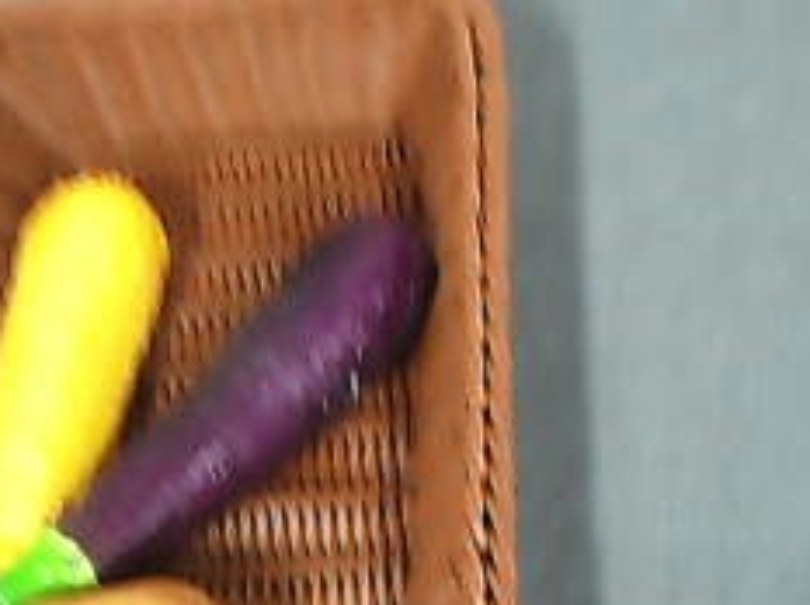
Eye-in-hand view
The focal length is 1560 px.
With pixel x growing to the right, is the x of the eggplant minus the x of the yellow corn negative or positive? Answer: positive
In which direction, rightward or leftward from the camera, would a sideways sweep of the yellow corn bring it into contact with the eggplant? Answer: rightward
